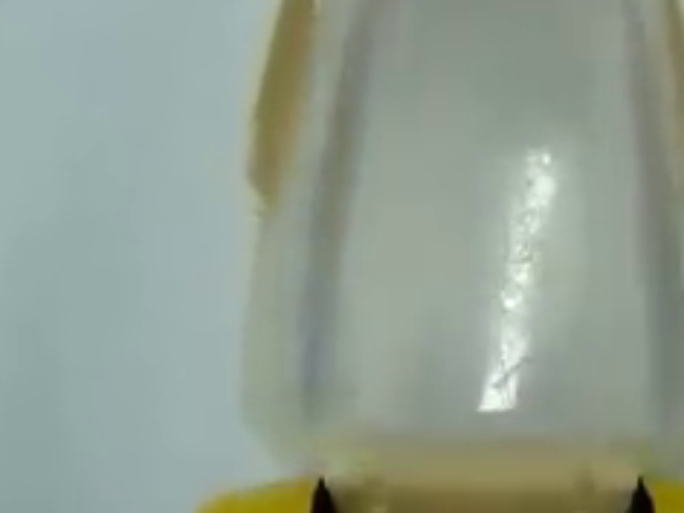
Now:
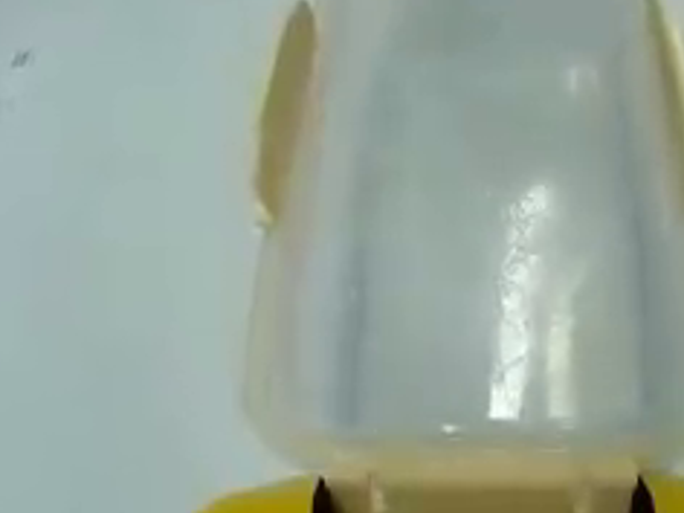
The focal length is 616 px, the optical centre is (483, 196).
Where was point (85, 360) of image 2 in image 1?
out of view
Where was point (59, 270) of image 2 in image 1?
out of view
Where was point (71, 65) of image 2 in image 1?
out of view
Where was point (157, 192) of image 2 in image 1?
out of view
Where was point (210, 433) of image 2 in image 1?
out of view
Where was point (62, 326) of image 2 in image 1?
out of view
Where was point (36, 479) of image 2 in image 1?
out of view
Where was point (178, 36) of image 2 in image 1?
out of view
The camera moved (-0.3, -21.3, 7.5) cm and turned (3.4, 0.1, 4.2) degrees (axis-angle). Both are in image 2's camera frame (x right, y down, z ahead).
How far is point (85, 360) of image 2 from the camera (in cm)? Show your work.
Same point in image 1: out of view, so can't triangulate
Depth ≈ 21.4 cm
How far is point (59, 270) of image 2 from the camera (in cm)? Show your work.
Same point in image 1: out of view, so can't triangulate
Depth ≈ 23.6 cm
